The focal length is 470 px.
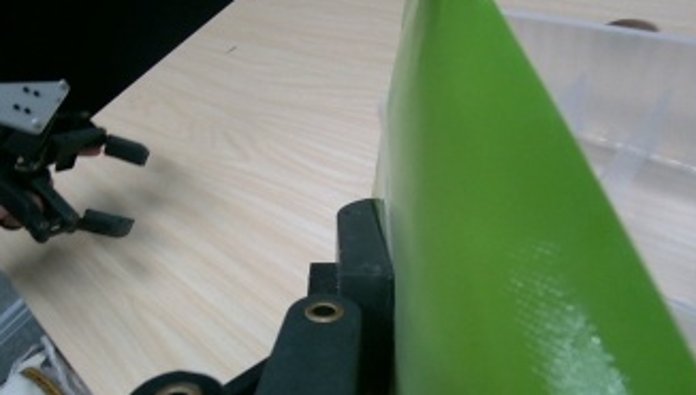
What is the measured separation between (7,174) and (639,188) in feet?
1.547

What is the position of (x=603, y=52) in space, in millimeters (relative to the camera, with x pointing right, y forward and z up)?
(170, 316, 97)

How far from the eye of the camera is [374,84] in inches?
19.39

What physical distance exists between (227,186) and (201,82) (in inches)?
8.36

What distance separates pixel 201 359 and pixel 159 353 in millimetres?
40

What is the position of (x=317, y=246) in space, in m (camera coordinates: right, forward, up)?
(-0.025, 0.376, -0.040)

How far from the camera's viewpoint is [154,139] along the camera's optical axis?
21.45 inches

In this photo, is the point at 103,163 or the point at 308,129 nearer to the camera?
the point at 308,129

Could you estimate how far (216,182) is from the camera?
0.465 metres

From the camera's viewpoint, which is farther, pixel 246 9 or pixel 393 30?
pixel 246 9

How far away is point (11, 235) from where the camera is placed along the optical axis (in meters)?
0.501

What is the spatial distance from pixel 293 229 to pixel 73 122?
0.757 ft

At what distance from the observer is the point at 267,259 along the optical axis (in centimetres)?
38.3

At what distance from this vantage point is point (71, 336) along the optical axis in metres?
0.385

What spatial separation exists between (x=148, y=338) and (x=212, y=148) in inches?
8.57

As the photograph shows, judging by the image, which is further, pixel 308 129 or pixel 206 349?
pixel 308 129

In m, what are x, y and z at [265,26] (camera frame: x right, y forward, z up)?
(-0.114, 0.645, 0.237)

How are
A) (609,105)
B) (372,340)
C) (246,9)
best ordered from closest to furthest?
(372,340)
(609,105)
(246,9)

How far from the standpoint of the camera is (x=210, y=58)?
632mm

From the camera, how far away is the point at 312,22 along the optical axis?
0.614 metres

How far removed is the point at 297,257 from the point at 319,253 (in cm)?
1.9

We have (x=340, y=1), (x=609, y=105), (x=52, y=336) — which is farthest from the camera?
(x=340, y=1)

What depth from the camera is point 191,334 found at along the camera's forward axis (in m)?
0.357
